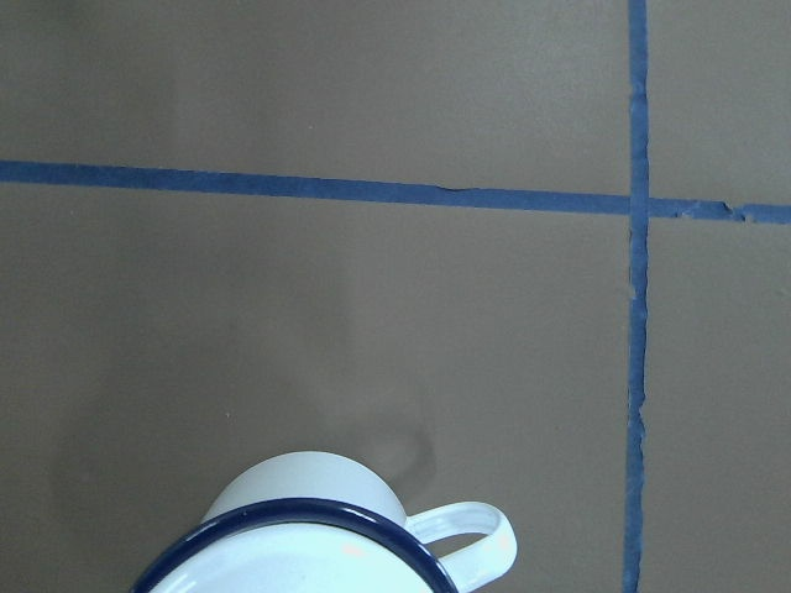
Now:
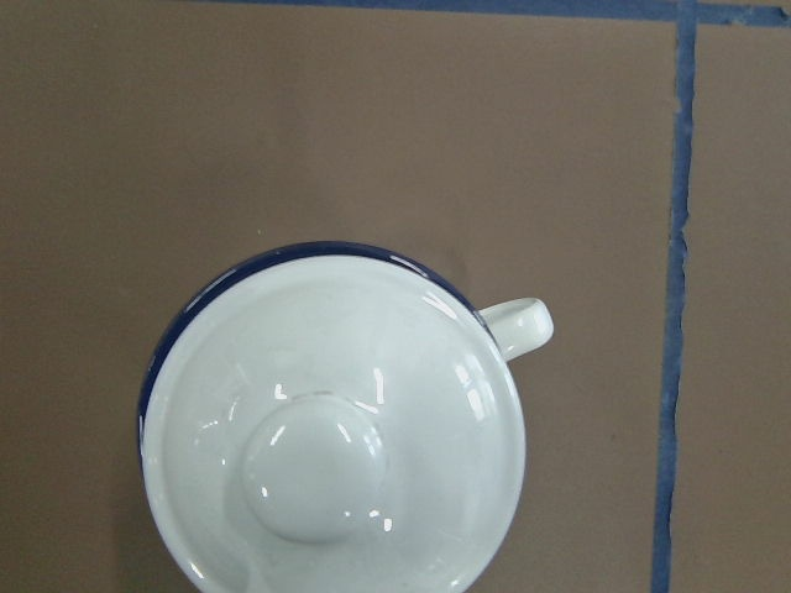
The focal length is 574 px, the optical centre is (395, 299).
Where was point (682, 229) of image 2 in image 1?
[640, 410]
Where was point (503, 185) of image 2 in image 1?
[468, 368]
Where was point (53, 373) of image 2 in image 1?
[6, 562]
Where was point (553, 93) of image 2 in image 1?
[515, 281]
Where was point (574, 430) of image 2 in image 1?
out of view
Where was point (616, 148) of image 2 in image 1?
[575, 333]
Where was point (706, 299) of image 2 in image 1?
[664, 478]
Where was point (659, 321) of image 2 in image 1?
[620, 500]
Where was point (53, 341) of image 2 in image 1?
[8, 529]
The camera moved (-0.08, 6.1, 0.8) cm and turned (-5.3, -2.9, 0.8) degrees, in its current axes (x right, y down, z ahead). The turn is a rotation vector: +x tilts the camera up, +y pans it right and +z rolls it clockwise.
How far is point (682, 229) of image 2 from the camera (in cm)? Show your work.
In image 1: (640, 410)
Lens distortion: small
Corrected for the turn = (640, 410) rotated by (5.3, 2.9, -0.8) degrees = (673, 354)
Shift in y = 354 - 229 = 125 px
Pixels from centre = 354 - 299 = 55 px
Depth = (focal length · move down - pixels from centre · move ahead) / shift = (574 · 6.1 - 55 · 0.8) / 125 = (3501.4 - 44) / 125 = 3457.4 / 125 = 27.7 cm
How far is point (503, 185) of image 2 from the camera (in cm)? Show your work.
In image 1: (468, 368)
Lens distortion: small
Corrected for the turn = (468, 368) rotated by (5.3, 2.9, -0.8) degrees = (498, 314)
Shift in y = 314 - 185 = 129 px
Pixels from centre = 314 - 299 = 15 px
Depth = (focal length · move down - pixels from centre · move ahead) / shift = (574 · 6.1 - 15 · 0.8) / 129 = (3501.4 - 12) / 129 = 3489.4 / 129 = 27.0 cm
